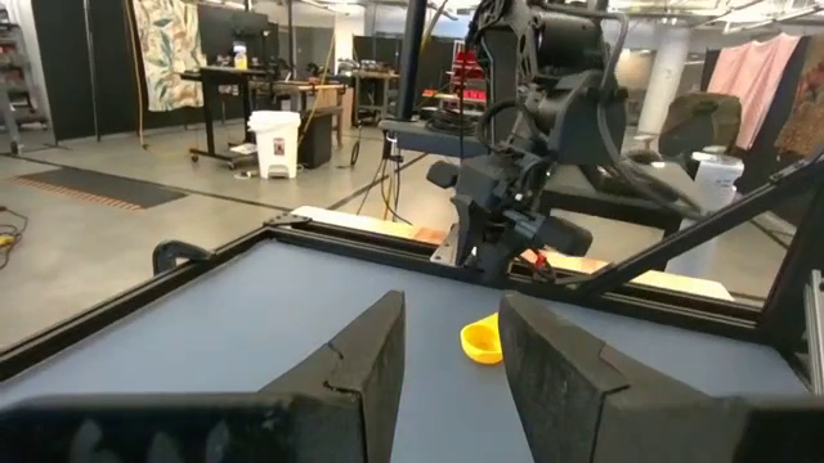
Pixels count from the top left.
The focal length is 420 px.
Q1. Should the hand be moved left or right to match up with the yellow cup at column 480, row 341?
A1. right

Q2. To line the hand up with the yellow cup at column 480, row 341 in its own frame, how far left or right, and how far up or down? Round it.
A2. right by 6cm / down by 21cm

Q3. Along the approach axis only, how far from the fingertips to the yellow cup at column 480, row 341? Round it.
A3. 29cm

